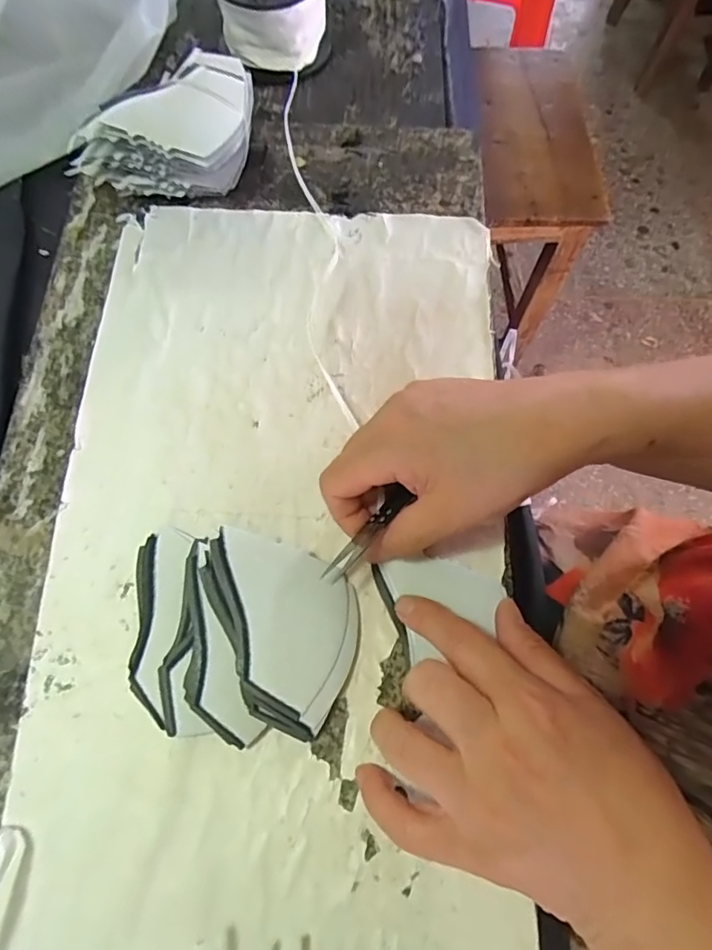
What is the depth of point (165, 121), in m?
0.34
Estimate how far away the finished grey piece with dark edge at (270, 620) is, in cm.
27.8
